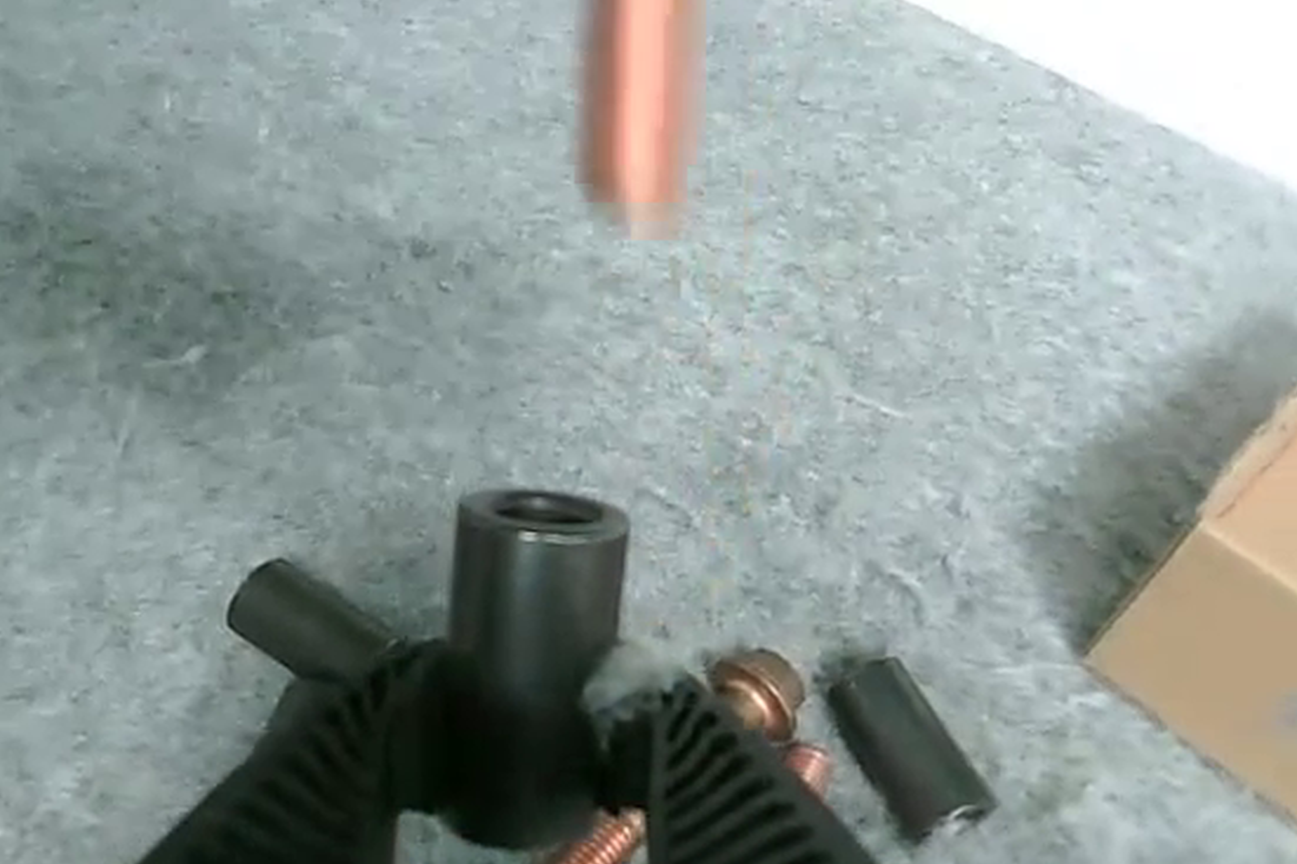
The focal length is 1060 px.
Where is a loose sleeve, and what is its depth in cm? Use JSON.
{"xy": [912, 745], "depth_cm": 20.8}
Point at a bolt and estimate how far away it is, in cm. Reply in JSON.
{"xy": [641, 57], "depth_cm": 8.8}
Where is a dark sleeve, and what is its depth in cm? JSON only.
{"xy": [540, 587], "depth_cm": 10.8}
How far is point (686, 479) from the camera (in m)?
0.267
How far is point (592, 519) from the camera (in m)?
0.118
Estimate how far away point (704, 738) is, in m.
0.105
